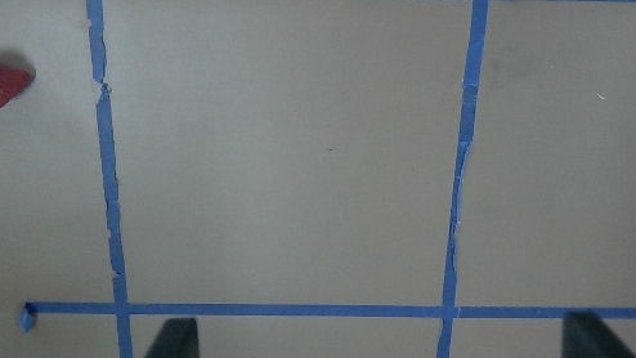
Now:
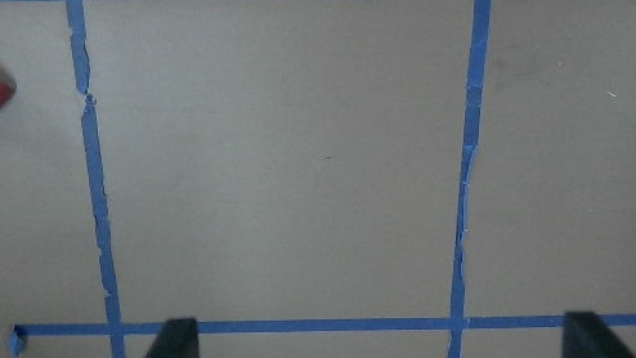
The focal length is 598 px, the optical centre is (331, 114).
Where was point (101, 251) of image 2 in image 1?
[110, 233]
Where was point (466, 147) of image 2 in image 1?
[461, 143]
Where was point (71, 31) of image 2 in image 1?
[90, 23]
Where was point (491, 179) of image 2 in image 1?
[484, 174]
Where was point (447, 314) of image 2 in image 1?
[439, 303]
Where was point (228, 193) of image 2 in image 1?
[234, 181]
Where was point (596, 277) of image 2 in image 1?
[583, 271]
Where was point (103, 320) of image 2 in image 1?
[110, 299]
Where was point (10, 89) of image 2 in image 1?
[30, 76]
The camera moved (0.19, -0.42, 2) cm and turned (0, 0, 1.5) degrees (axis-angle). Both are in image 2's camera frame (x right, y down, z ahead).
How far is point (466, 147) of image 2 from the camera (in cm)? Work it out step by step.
In image 1: (461, 143)
Lens distortion: small
With the camera's turn undone = (461, 143) rotated by (0, 0, -1.5) degrees = (462, 140)
Parallax in y = 140 − 147 = -7 px, too small to triangulate
Depth ≈ 38.8 cm
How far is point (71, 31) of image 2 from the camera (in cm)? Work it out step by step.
In image 1: (90, 23)
Lens distortion: small
With the camera's turn undone = (90, 23) rotated by (0, 0, -1.5) degrees = (88, 29)
Parallax in x = 88 − 71 = 17 px
Pixels from centre = 88 − 331 = -243 px
Depth = (focal length × move right − pixels from centre × move ahead) / parallax = (598 × 0.19 − (-243) × 2) / 17 = (113.62 − (-486)) / 17 = 599.62 / 17 = 35.3 cm
